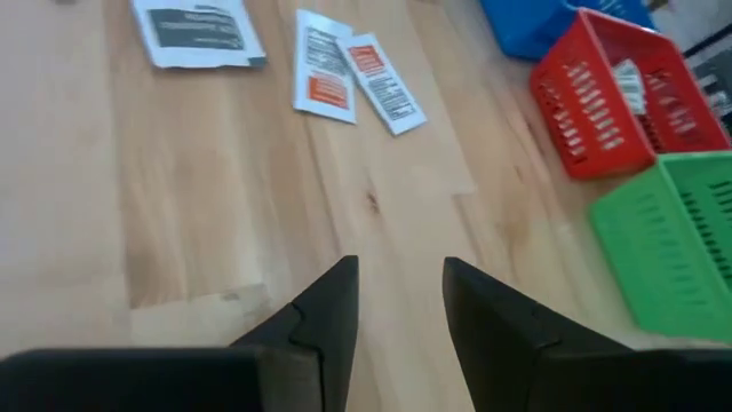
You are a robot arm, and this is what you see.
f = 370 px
[request] Which side of the white packet at pixel (199, 34), left or right in the camera view, faces away from the red-printed packet at pixel (324, 97)? Format: JSON
[reply] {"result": "left"}
[request] Trimming one side off the image so that the white packet at pixel (199, 34) is cut out, which side goes, the left or right? Format: JSON
[reply] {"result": "left"}
[request] Which side edge, right or left, could the blue bin at pixel (530, 22) reach with the shorter sideways trip? Format: JSON
[reply] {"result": "right"}
[request] For someone looking through this camera's viewfinder, is the blue bin at pixel (530, 22) on their right or left? Format: JSON
[reply] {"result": "right"}
